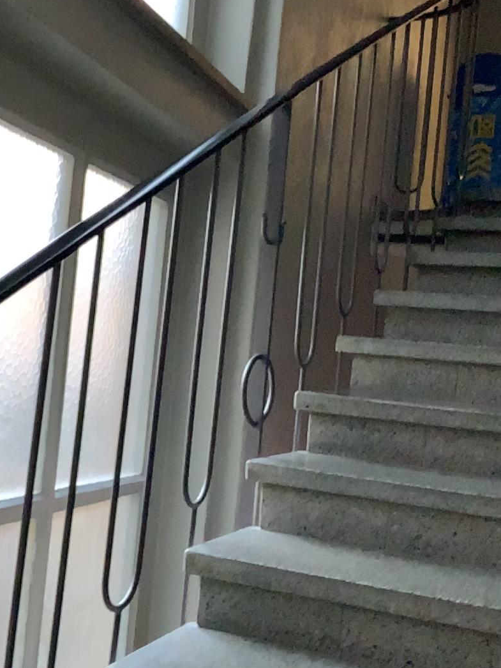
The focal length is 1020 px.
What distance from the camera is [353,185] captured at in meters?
3.15

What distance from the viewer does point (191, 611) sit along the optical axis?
8.18 feet

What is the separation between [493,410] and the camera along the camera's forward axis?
272 centimetres

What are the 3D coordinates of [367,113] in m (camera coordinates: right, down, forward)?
(0.37, -0.69, 3.22)

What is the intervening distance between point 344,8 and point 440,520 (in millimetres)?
2640

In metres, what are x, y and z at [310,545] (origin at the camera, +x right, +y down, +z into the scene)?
(0.13, 0.46, 2.26)

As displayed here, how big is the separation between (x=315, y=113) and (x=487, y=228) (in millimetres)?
1235

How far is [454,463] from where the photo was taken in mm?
2564

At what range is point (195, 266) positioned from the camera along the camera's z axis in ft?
7.12

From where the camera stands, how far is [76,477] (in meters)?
1.81

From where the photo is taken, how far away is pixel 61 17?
2.03 meters

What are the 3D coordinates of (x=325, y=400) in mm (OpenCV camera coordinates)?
(198, 178, 2738)

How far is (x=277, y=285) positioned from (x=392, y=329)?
626 millimetres

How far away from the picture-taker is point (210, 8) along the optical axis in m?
3.20

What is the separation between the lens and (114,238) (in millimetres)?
1908
